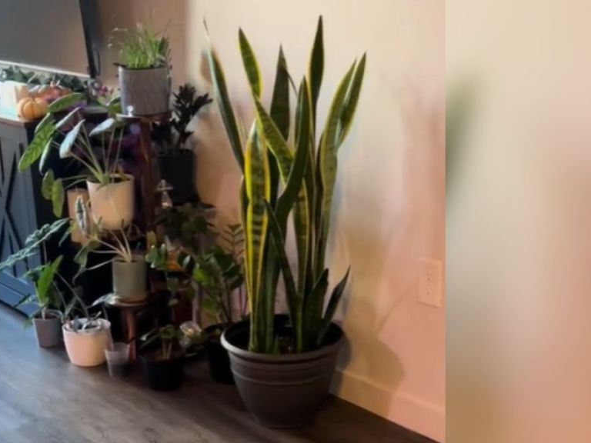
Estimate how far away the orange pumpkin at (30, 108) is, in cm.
321.5
